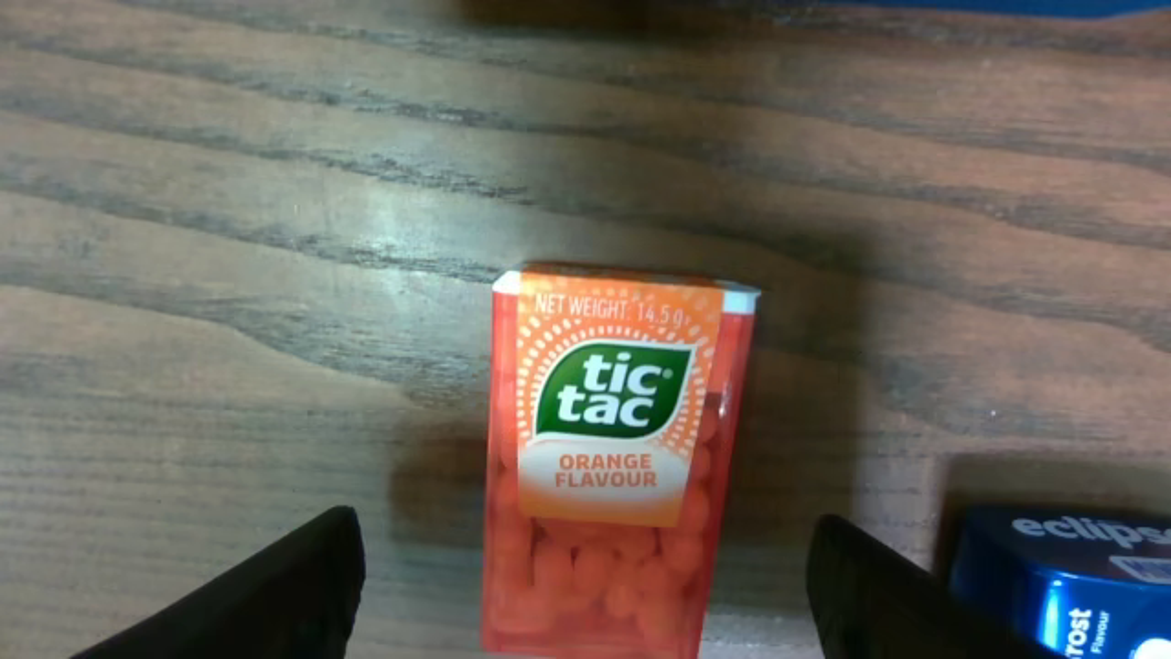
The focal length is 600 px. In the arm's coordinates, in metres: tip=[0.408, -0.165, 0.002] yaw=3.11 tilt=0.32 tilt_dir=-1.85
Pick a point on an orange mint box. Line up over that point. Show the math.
Orange mint box: pixel (613, 403)
Where the gripper would land: (574, 550)
Error right in the picture ≈ 0.006 m
Error up in the picture ≈ 0.026 m
Picture right, in the arm's axes = (cos(yaw), sin(yaw)) = (cos(3.11), sin(3.11)) = (-1.000, 0.032)
Picture up, in the arm's axes = (-sin(yaw), cos(yaw)) = (-0.032, -1.000)
Move = error right × picture right + error up × picture up = 0.006 × (-1.000, 0.032) + 0.026 × (-0.032, -1.000) = (-0.007, -0.026) m
New position = tip + move = (0.408, -0.165) + (-0.007, -0.026) = (0.401, -0.191) m
Length of the move = √((-0.007)² + (-0.026)²) = 0.027 m
Lined up before the move (within 0.02 m)? 0.027 ≥ 0.02, so no
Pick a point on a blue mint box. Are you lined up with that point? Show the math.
Blue mint box: pixel (1073, 568)
Where the gripper would land: (574, 550)
Error right in the picture ≈ 0.073 m
Error up in the picture ≈ 0.003 m
Picture right, in the arm's axes = (cos(yaw), sin(yaw)) = (cos(3.11), sin(3.11)) = (-1.000, 0.032)
Picture up, in the arm's axes = (-sin(yaw), cos(yaw)) = (-0.032, -1.000)
Move = error right × picture right + error up × picture up = 0.073 × (-1.000, 0.032) + 0.003 × (-0.032, -1.000) = (-0.073, -0.001) m
New position = tip + move = (0.408, -0.165) + (-0.073, -0.001) = (0.335, -0.166) m
Length of the move = √((-0.073)² + (-0.001)²) = 0.073 m
Lined up (within 0.02 m)? 0.073 ≥ 0.02, so no
